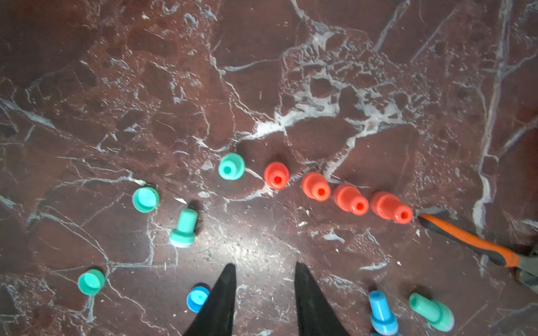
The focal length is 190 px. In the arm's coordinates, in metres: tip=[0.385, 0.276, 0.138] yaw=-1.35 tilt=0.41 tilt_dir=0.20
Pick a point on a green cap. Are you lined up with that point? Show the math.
Green cap: at (90, 279)
Going straight down, the gripper lands at: (264, 206)
Error right in the image ≈ -0.210 m
Error up in the image ≈ -0.086 m
Image right, in the arm's axes = (cos(yaw), sin(yaw)) = (cos(-1.35), sin(-1.35)) = (0.219, -0.976)
Image up, in the arm's axes = (-sin(yaw), cos(yaw)) = (0.976, 0.219)
Move = error right · image right + error up · image up = -0.210 · (0.219, -0.976) + (-0.086) · (0.976, 0.219) = (-0.130, 0.186) m
New position = tip + move = (0.385, 0.276) + (-0.130, 0.186) = (0.255, 0.462) m
Distance to move = √((-0.130)² + 0.186²) = 0.227 m
Lined up (within 0.02 m)? 0.227 ≥ 0.02, so no
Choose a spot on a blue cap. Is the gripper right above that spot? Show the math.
Blue cap: at (197, 298)
Going straight down, the gripper lands at: (264, 206)
Error right in the image ≈ -0.080 m
Error up in the image ≈ -0.106 m
Image right, in the arm's axes = (cos(yaw), sin(yaw)) = (cos(-1.35), sin(-1.35)) = (0.219, -0.976)
Image up, in the arm's axes = (-sin(yaw), cos(yaw)) = (0.976, 0.219)
Move = error right · image right + error up · image up = -0.080 · (0.219, -0.976) + (-0.106) · (0.976, 0.219) = (-0.121, 0.055) m
New position = tip + move = (0.385, 0.276) + (-0.121, 0.055) = (0.264, 0.331) m
Distance to move = √((-0.121)² + 0.055²) = 0.133 m
Lined up (within 0.02 m)? 0.133 ≥ 0.02, so no
